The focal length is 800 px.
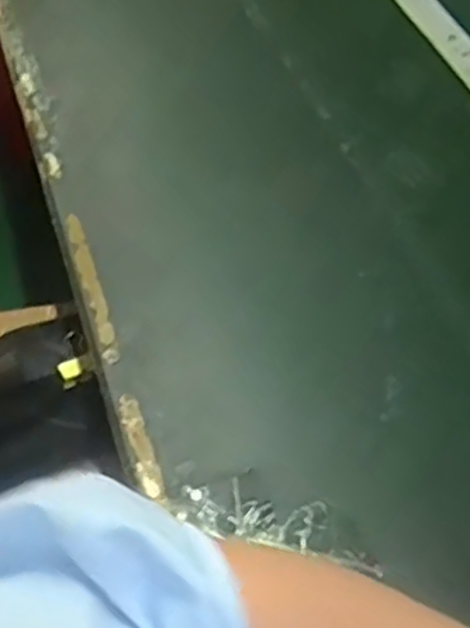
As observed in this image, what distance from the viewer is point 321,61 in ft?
2.514

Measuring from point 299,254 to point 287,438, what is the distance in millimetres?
161

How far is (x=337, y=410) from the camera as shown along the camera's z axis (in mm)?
519

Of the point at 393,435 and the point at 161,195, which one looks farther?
the point at 161,195

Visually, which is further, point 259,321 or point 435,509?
point 259,321

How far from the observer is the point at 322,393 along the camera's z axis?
0.527 m

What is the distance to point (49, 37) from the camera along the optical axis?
789 millimetres

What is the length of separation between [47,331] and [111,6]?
0.346 m

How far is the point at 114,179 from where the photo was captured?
2.187 ft

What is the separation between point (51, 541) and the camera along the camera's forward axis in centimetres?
26.8

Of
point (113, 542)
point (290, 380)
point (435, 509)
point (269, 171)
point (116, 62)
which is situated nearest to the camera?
point (113, 542)

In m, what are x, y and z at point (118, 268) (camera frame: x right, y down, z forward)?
(-0.086, -0.034, 0.605)

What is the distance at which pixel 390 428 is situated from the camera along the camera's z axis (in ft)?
1.666

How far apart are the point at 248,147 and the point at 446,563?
39.5 centimetres

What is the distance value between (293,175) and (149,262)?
0.147 meters

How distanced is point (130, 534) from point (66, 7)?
0.700 m

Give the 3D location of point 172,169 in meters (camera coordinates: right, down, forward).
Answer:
(-0.051, -0.119, 0.672)

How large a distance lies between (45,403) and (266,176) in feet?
0.875

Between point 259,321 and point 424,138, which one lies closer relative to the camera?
point 259,321

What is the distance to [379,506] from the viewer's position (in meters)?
0.474

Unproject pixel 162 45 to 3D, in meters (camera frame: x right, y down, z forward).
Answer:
(-0.069, -0.260, 0.799)

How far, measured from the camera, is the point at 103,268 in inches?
23.84

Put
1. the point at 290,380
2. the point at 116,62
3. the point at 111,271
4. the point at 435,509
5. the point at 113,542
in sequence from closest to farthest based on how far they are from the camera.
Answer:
the point at 113,542
the point at 435,509
the point at 290,380
the point at 111,271
the point at 116,62
